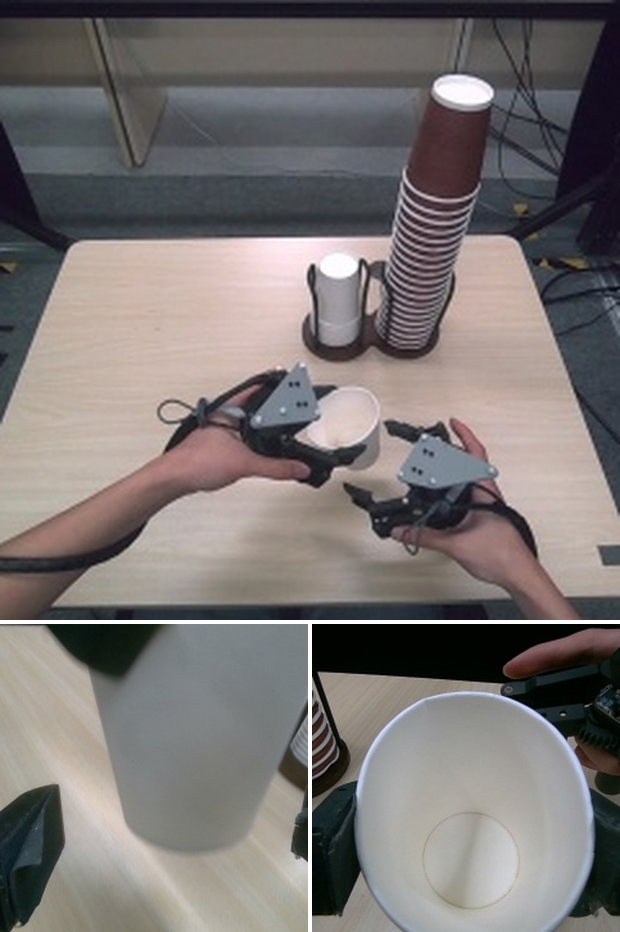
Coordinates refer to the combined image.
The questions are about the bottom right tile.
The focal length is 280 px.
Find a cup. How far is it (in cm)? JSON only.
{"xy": [474, 817], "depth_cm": 12.8}
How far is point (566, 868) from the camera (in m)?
0.075
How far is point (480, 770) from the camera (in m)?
0.098
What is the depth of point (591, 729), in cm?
15.0
